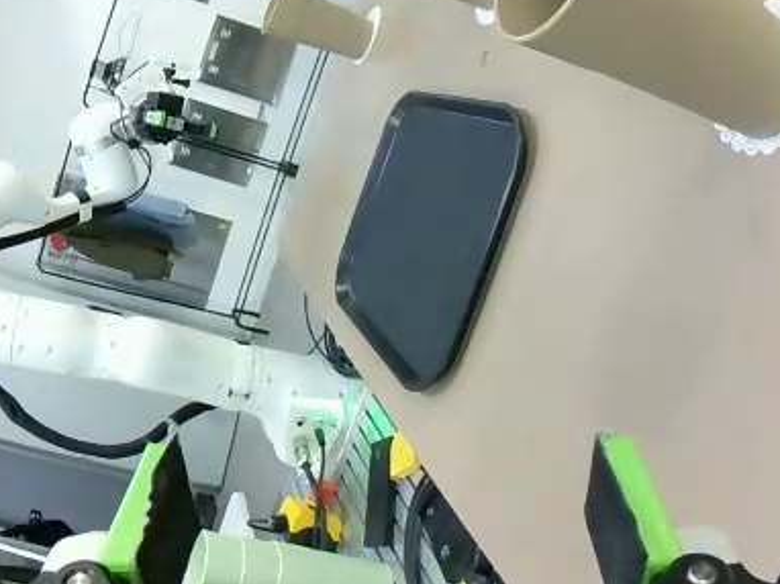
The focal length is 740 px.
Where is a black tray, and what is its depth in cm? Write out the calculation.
Position in the image: (433, 215)
Opposite edges: (384, 361), (470, 101)
Span in pixels = √((470 - 384)² + (361 - 101)²) = 274 px
Physical span ≈ 26.2 cm
Distance = focal length × physical span / span in pixels = 740 × 26.2 / 274 = 70.8 cm
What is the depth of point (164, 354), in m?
1.028
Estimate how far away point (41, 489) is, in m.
4.531
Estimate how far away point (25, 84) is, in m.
4.047
